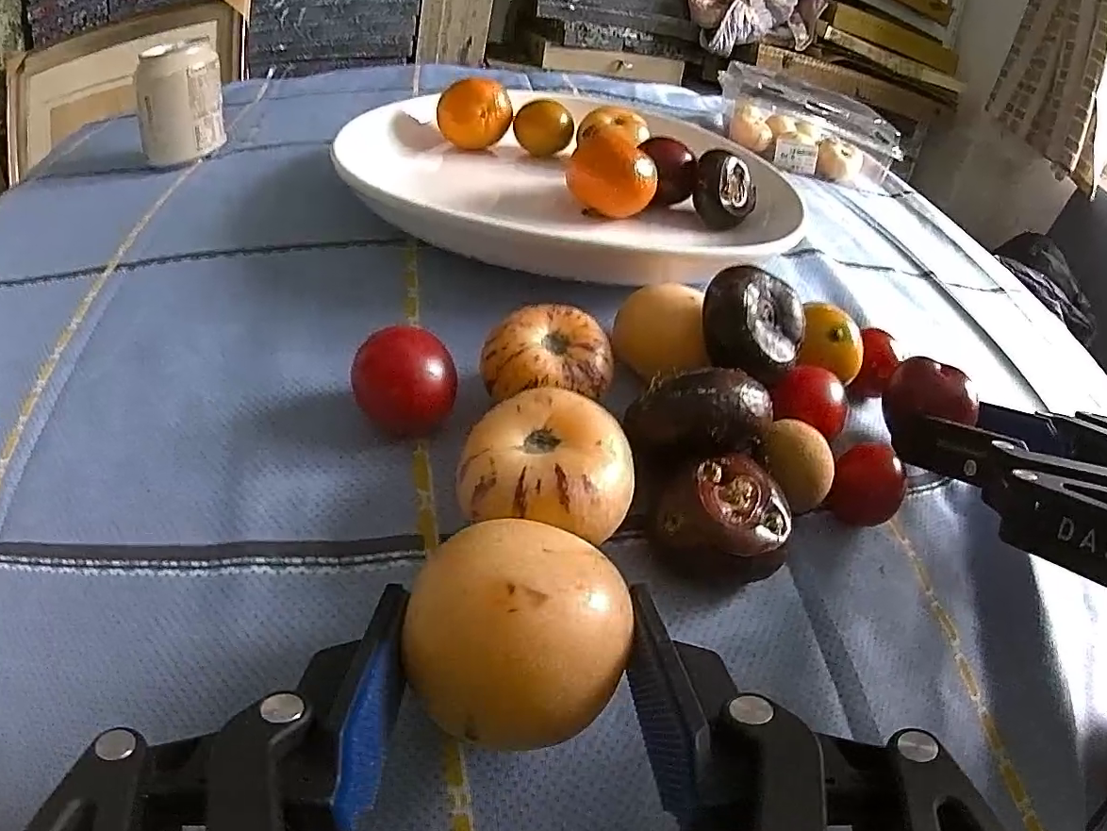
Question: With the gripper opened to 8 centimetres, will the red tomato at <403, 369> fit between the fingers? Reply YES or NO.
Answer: YES

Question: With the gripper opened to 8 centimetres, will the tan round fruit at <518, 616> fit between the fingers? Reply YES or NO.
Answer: YES

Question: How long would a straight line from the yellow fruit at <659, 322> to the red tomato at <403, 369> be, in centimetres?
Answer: 8.7 centimetres

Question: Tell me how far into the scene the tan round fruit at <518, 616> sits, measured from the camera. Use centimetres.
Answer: 9.3 centimetres

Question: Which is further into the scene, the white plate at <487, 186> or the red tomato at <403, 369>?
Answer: the white plate

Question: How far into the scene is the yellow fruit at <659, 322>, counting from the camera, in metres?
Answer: 0.188 metres

